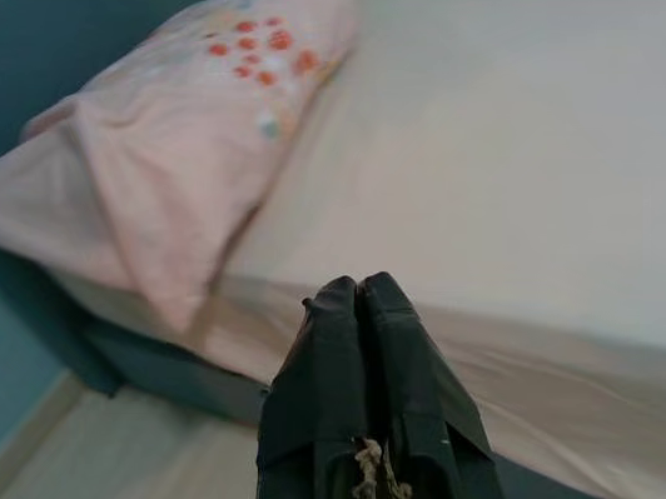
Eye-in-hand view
### please estimate depth for the point at column 232, row 23
In cm, please. Roughly is fine. Number only.
74

### please estimate depth for the point at column 170, row 438
In cm, please. Roughly is fine. Number only.
90

### please estimate depth for the point at column 585, row 455
In cm, please. Roughly is fine. Number only.
53

### please estimate depth for the point at column 185, row 158
In cm, please. Roughly is fine. Number only.
54

### please estimate depth for the point at column 174, row 146
In cm, please. Roughly is fine. Number only.
54

